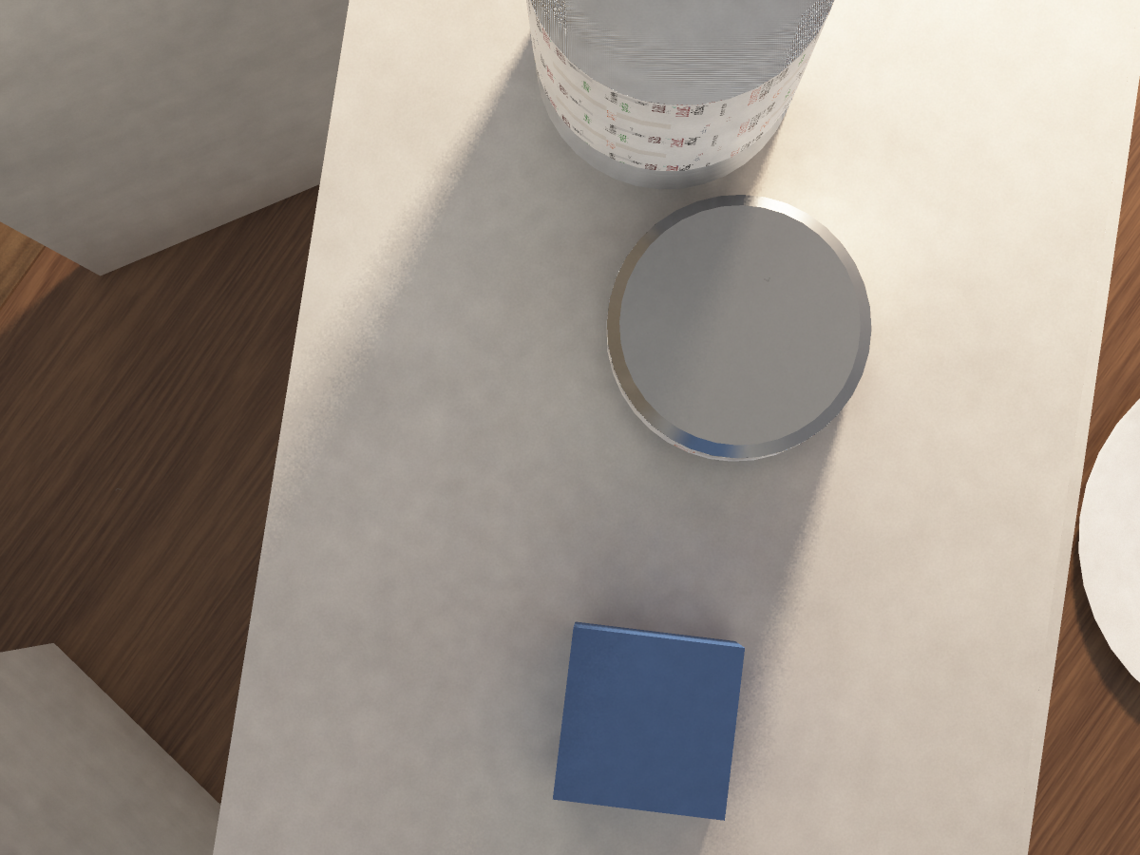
> Camera-to-can @ <738, 328> range? Report lengths in meters.
~0.8 metres.
> For the block @ <649, 721> and the spot at <1132, 175>, whose distance to the camera is larger?
The spot at <1132, 175>.
> Looking at this photo, what's the depth of the spot at <142, 222>? Report lengths in meters.
~1.3 metres.
